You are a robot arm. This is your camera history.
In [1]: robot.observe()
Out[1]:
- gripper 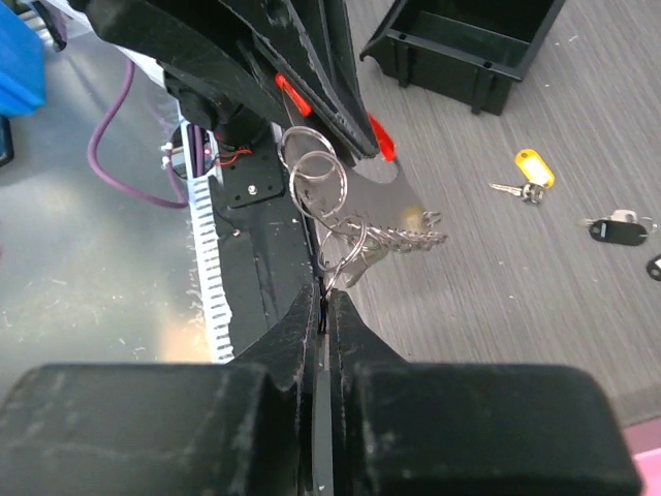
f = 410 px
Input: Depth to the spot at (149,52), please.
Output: 0.143 meters
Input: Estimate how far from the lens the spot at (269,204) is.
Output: 0.463 meters
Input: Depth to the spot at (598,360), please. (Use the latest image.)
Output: 0.361 meters
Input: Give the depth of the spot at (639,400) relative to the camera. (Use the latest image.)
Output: 0.347 meters
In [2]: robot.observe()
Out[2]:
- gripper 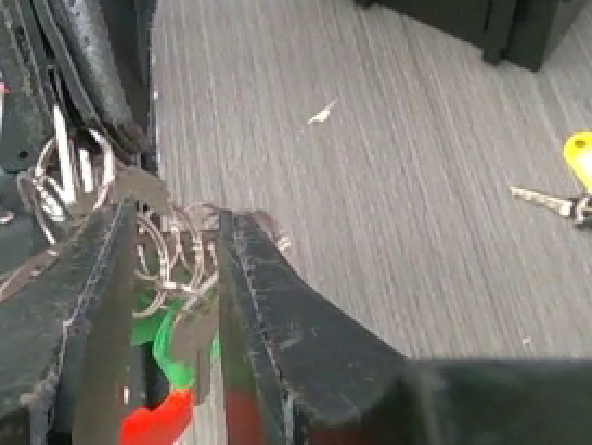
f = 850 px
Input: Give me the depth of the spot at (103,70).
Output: 0.145 meters
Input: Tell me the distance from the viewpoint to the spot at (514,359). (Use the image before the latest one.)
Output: 0.374 meters
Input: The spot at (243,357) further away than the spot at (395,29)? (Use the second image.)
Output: No
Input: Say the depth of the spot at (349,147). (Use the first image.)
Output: 0.193 meters
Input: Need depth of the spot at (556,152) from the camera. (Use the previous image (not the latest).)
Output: 0.419 meters
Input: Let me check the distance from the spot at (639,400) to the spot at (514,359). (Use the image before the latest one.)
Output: 0.104 meters
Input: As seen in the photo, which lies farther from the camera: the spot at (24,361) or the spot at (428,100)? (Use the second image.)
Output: The spot at (428,100)
